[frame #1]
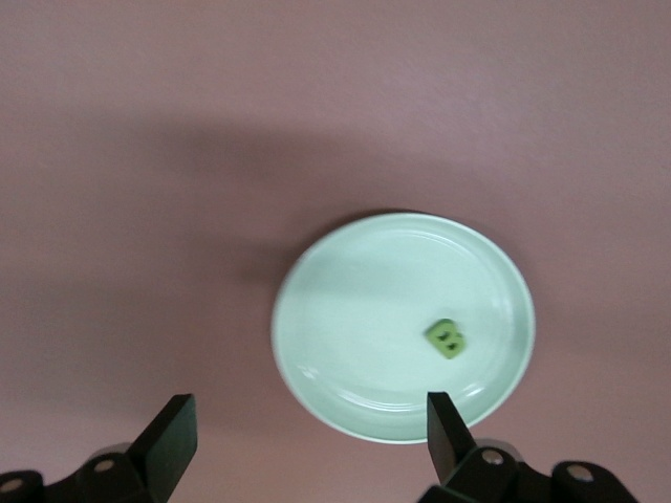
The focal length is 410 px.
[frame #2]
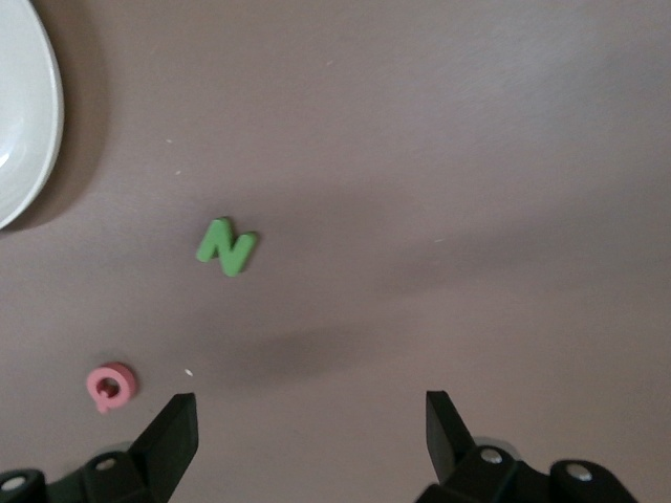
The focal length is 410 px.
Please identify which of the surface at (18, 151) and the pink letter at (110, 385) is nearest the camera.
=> the surface at (18, 151)
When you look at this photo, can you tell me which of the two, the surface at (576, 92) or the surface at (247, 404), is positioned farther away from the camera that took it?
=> the surface at (247, 404)
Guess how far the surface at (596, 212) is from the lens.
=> 255 millimetres
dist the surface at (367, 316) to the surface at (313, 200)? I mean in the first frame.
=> 102 millimetres
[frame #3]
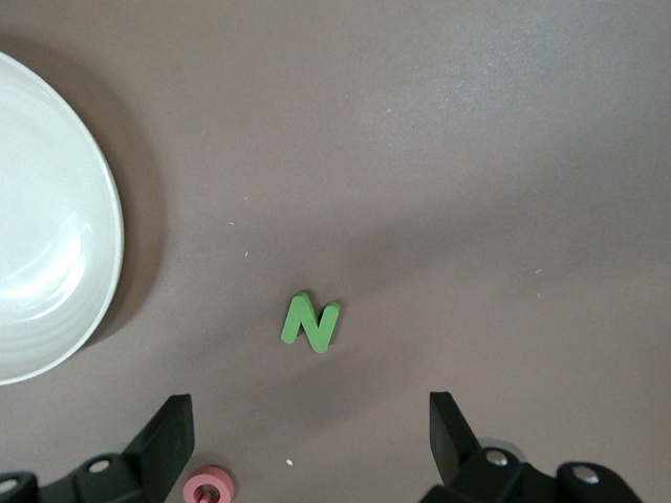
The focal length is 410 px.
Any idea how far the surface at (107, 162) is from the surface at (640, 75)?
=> 308 millimetres
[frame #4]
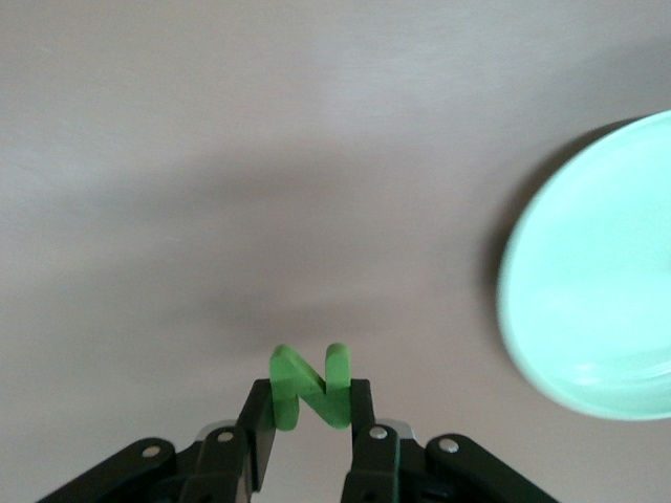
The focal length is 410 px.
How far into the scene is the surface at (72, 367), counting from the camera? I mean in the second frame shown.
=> 301 millimetres
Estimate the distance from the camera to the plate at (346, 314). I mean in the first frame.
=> 330 millimetres
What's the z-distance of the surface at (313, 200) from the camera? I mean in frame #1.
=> 306 millimetres
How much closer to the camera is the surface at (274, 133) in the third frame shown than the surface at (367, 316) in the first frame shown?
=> 95 millimetres
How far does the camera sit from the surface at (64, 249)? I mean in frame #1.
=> 328 millimetres
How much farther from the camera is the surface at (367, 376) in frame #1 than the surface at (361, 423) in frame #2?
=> 45 millimetres
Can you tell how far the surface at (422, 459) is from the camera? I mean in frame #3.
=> 268 millimetres
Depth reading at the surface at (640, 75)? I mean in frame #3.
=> 220 millimetres
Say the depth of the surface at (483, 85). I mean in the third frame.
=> 225 millimetres
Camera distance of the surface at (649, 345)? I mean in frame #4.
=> 274 millimetres
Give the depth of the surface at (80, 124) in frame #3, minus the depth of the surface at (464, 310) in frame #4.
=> -61 millimetres
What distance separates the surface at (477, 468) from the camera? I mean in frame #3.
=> 101 millimetres
